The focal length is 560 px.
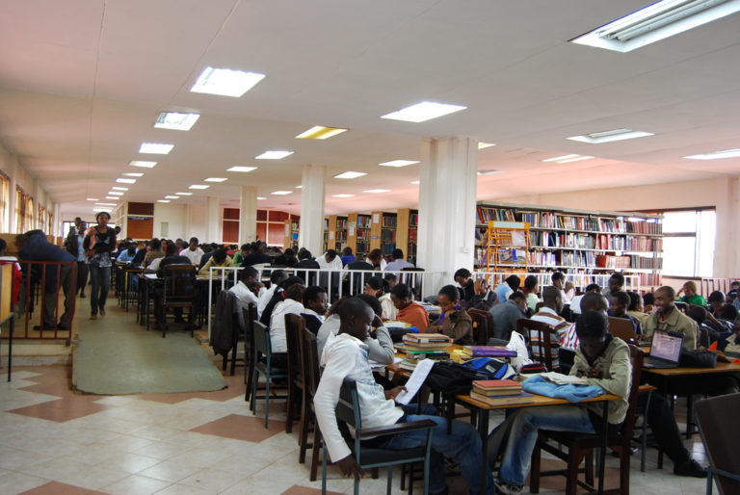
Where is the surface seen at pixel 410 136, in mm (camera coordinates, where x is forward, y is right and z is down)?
(8766, 643, -1747)

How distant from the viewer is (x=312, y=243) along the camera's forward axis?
1273 centimetres

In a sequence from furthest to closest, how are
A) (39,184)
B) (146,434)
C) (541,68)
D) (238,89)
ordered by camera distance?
(39,184), (238,89), (541,68), (146,434)

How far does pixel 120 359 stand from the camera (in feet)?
20.1

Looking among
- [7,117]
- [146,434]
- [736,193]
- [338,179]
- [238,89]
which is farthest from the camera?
[338,179]

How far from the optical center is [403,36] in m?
4.40

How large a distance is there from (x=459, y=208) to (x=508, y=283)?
1953 millimetres

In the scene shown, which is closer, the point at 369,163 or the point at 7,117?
the point at 7,117

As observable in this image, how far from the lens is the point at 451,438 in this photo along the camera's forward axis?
293 centimetres

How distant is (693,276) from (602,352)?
12.1 meters

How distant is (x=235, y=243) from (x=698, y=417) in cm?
2646

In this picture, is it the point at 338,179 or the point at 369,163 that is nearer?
the point at 369,163

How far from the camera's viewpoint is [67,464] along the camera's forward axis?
349 cm

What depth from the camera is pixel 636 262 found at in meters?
12.6

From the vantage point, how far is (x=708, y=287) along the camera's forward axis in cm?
1166

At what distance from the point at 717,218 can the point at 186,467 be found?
489 inches

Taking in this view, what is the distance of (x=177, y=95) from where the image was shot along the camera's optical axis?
6.43 meters

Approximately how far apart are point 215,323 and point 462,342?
270cm

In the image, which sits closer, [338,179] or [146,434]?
[146,434]

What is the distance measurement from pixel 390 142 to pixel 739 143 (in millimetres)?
5159

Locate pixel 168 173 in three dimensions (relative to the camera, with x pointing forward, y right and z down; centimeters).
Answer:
(1505, -544, -199)

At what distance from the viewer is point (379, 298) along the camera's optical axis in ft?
19.2

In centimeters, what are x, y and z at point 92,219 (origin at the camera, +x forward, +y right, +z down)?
(4009, -1989, -204)
